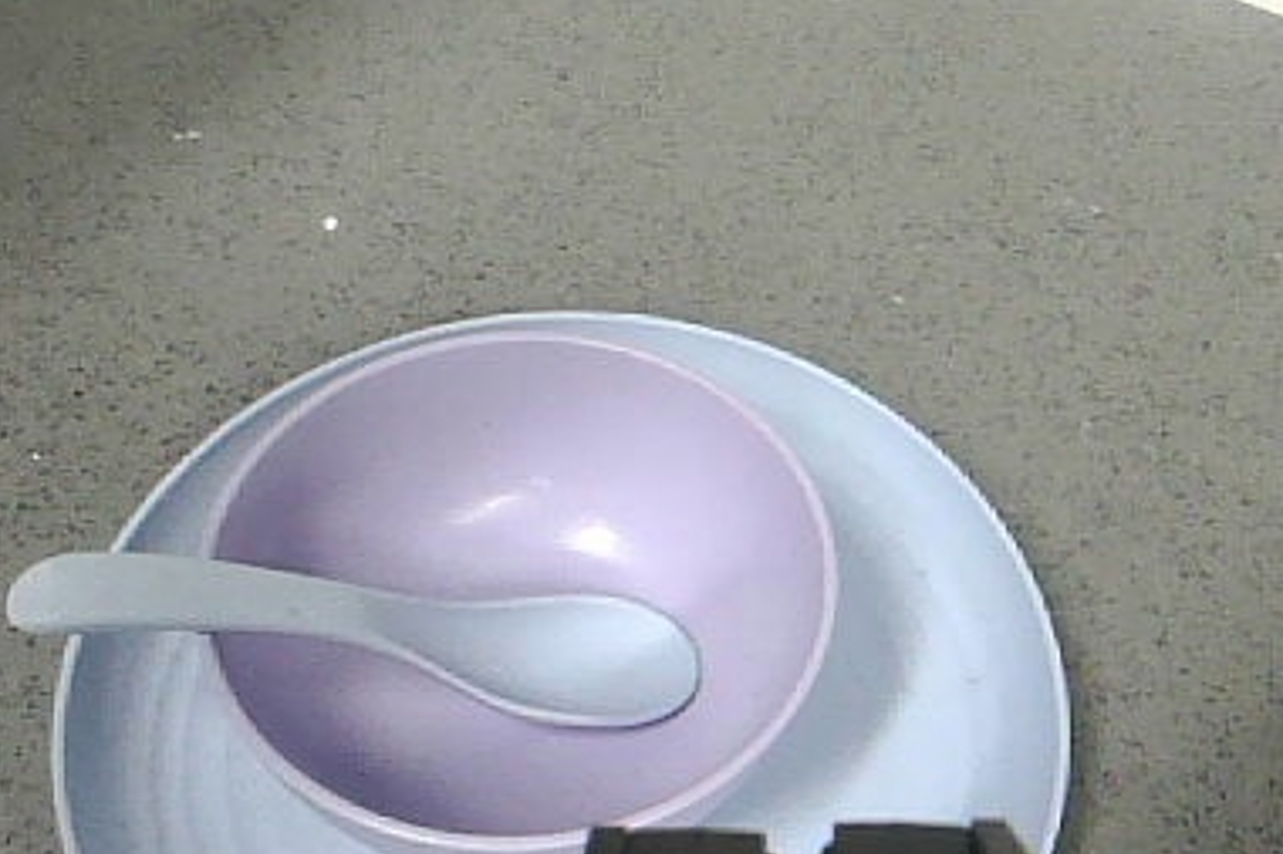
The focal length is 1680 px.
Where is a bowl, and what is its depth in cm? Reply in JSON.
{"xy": [501, 464], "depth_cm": 40.9}
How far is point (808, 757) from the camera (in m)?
0.396
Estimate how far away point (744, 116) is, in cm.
55.5
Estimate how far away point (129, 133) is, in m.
0.516
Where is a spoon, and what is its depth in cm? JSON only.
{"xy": [562, 659], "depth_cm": 40.2}
